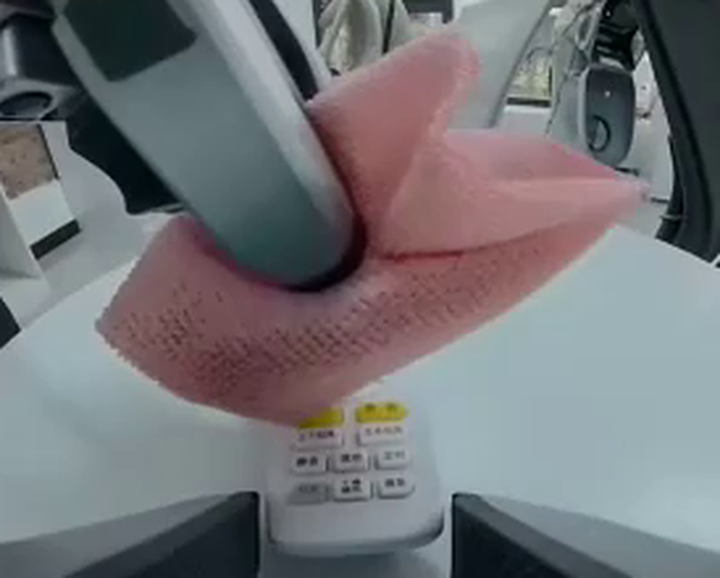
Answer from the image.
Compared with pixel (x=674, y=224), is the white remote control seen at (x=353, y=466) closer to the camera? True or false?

true

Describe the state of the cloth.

Crumpled and bunched up

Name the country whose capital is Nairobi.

Nairobi is the capital of Kenya.

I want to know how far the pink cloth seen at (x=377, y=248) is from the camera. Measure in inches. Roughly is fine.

4

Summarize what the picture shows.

A robot arm's grey end presses into or holds a pink cloth above a white remote control on a white table, with the camera's own gripper jaws at the bottom edge.

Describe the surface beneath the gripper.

It is a smooth, white tabletop with a curved edge.

